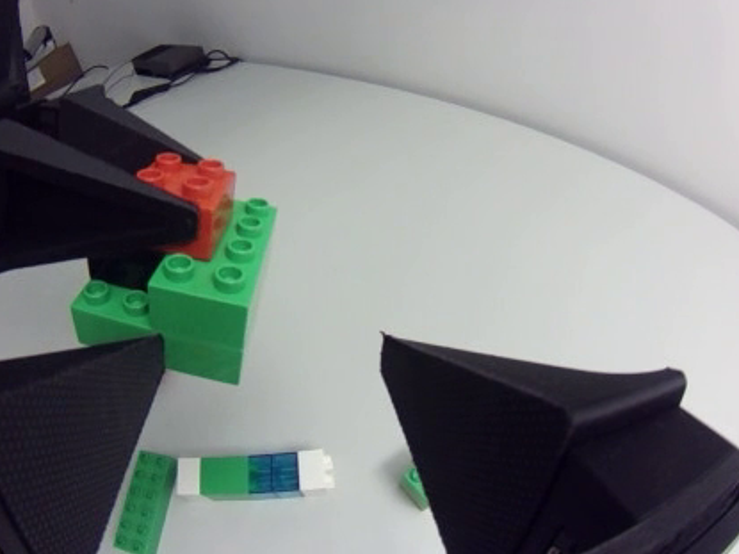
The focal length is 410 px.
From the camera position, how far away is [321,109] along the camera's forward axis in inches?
26.67

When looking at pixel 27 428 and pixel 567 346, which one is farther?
pixel 567 346

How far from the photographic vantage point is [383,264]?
0.439m

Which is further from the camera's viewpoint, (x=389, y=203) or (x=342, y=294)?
(x=389, y=203)

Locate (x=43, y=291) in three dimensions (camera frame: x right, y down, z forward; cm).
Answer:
(-43.8, 3.0, 42.3)

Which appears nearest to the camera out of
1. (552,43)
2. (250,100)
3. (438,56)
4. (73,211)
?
(73,211)

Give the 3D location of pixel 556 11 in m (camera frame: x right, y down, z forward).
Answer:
(0.301, -0.368, 0.457)

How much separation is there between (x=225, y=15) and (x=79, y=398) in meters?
1.054

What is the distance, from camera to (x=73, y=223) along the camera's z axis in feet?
0.320

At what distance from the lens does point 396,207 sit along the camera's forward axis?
497mm

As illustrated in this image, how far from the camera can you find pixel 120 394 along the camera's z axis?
74 millimetres

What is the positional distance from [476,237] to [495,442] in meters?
0.413

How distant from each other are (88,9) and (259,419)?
5.938 feet

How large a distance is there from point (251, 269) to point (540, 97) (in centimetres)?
63.1

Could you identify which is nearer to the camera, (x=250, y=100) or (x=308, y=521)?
(x=308, y=521)

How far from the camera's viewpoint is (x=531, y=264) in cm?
43.0

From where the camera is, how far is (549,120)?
1.969 ft

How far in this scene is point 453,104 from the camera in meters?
0.667

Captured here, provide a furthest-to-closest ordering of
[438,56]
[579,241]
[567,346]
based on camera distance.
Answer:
[438,56] > [579,241] > [567,346]

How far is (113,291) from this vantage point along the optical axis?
0.115 metres

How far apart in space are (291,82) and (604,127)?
617 mm

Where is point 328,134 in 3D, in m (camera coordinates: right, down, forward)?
(-0.060, -0.226, 0.617)

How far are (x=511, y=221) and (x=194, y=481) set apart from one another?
16.92 inches
